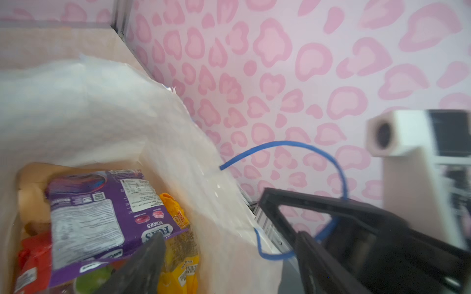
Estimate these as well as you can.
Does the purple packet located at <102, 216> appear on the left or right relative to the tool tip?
left
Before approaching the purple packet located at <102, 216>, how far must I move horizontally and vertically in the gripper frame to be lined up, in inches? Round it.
left: 6, down: 3
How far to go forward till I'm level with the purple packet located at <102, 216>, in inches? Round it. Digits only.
4
